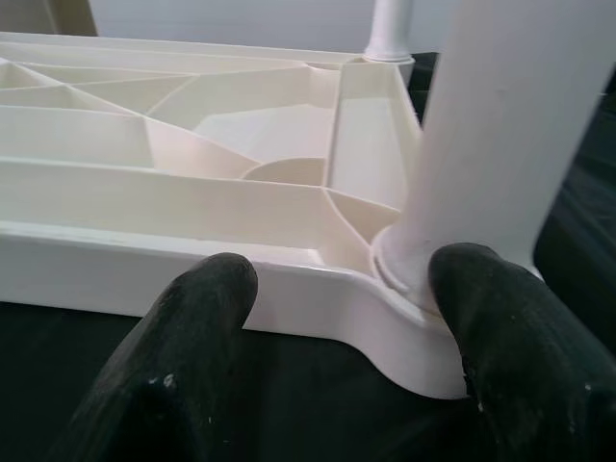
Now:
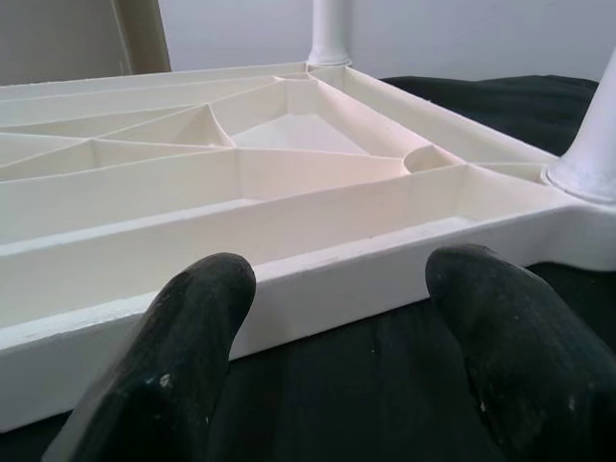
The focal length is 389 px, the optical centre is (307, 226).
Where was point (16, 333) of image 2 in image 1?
out of view
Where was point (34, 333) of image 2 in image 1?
out of view
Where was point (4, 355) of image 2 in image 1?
out of view
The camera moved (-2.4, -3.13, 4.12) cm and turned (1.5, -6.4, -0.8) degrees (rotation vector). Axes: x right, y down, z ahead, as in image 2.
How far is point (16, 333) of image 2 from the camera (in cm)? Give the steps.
In image 1: out of view, so can't triangulate
Depth ≈ 10.2 cm
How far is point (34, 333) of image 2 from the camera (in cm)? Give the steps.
In image 1: out of view, so can't triangulate
Depth ≈ 10.1 cm
